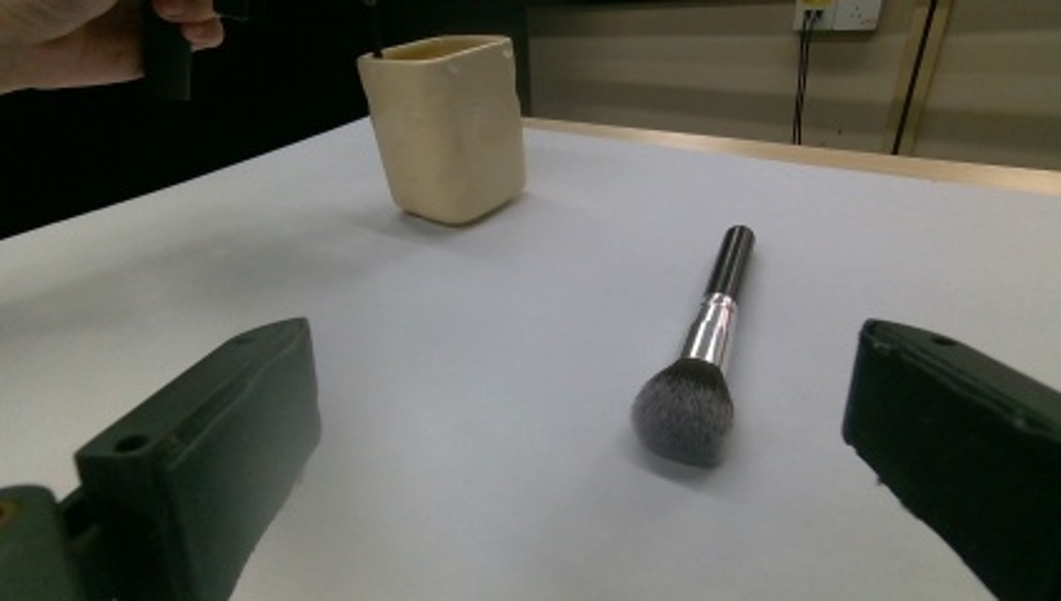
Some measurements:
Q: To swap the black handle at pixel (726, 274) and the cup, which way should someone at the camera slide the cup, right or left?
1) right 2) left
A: 1
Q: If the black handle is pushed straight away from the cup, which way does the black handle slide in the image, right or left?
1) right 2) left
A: 1
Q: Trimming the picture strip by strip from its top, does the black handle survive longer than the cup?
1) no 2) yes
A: 2
